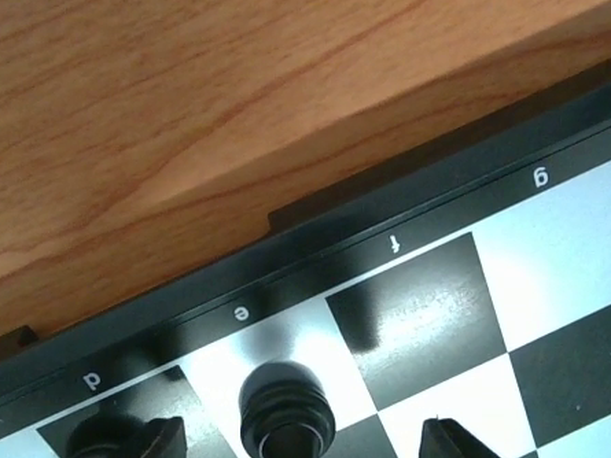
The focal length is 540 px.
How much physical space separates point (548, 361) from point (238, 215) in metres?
0.076

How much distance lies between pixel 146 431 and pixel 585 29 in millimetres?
115

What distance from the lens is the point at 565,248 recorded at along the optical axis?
4.35 inches

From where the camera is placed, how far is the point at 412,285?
0.351ft

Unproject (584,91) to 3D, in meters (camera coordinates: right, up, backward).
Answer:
(0.053, 0.026, -0.104)

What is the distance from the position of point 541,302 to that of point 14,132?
0.365ft

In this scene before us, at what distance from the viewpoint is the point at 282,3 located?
10.2cm

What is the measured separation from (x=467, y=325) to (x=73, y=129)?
0.088m

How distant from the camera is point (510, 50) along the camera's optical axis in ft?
0.368

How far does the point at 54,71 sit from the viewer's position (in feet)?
0.325

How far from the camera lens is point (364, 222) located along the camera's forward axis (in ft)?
0.332

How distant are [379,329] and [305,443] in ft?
0.088

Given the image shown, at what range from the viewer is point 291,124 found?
4.31 inches

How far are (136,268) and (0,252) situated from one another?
2.7cm

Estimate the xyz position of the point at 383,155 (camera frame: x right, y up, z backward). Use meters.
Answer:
(0.017, 0.015, -0.115)

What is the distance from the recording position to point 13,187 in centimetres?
10.4

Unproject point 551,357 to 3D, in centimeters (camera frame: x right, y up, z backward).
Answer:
(5.5, -2.9, -11.9)

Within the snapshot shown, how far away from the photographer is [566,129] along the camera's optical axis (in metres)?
0.102
